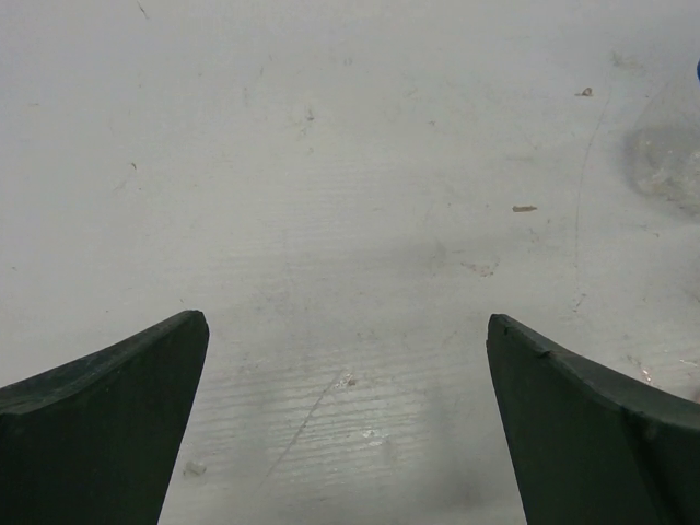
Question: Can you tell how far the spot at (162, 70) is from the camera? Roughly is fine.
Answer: about 28 centimeters

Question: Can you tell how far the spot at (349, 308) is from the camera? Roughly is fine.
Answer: about 22 centimeters

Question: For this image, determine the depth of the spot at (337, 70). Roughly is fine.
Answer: about 28 centimeters

